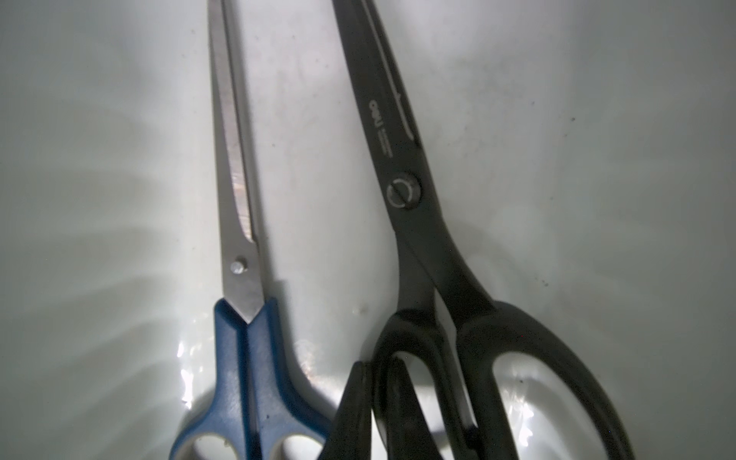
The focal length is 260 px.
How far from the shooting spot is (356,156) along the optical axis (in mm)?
86

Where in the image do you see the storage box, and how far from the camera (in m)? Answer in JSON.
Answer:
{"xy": [99, 160], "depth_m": 0.070}

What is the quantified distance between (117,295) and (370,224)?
0.269ft

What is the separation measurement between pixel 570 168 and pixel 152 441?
17.4cm

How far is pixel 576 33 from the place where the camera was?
0.256 ft

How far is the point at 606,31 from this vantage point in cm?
7.7

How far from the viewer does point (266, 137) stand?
85 mm

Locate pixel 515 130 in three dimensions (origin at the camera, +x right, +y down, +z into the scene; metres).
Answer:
(0.046, -0.029, 0.084)

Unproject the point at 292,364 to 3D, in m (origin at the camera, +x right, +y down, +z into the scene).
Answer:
(-0.031, 0.050, 0.101)

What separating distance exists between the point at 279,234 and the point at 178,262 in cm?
3.6

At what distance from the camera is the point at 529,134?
8.4 cm

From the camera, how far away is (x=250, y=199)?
0.09m

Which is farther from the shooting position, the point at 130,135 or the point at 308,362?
the point at 308,362

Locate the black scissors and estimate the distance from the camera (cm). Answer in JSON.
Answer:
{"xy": [402, 191], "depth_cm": 7.4}

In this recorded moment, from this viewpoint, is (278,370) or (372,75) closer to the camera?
(372,75)

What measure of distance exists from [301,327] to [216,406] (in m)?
0.04

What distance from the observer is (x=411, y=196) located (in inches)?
2.87

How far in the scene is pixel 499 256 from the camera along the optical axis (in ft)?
0.30

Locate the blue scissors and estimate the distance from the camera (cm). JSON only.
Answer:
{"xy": [239, 239], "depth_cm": 8.7}
